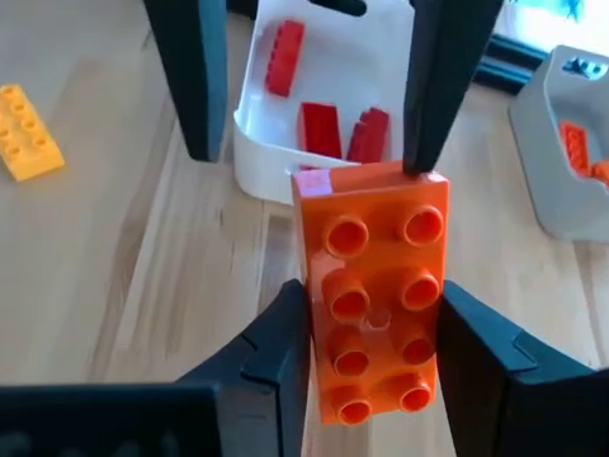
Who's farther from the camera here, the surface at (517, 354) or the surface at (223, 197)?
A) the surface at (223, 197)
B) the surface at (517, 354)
A) the surface at (223, 197)
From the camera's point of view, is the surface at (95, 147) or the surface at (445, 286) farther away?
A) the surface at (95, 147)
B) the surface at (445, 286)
A) the surface at (95, 147)
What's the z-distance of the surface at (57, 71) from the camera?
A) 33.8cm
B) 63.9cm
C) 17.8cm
A) 33.8cm
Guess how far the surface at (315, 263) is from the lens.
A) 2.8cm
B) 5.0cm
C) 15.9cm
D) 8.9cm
D) 8.9cm
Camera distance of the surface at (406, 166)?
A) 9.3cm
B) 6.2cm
A) 9.3cm
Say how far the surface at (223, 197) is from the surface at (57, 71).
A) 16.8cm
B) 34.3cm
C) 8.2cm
A) 16.8cm
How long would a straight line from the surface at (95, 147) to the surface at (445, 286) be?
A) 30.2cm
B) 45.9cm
A) 30.2cm
